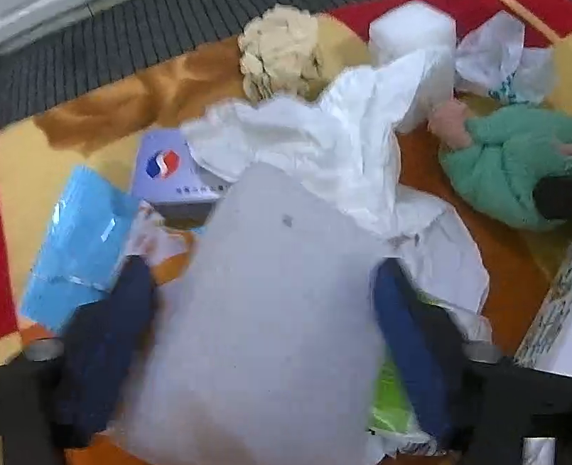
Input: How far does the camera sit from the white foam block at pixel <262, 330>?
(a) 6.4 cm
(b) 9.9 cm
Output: (b)
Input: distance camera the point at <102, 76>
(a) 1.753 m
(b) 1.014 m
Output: (b)
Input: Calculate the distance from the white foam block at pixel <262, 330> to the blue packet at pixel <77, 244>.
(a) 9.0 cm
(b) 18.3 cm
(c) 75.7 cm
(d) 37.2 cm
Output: (a)
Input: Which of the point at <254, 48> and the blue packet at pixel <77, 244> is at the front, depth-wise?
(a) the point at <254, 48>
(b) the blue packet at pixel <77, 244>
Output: (b)
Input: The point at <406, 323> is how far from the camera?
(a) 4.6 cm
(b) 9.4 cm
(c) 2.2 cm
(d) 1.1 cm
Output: (b)
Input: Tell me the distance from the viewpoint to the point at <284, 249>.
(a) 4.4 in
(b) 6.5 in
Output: (a)
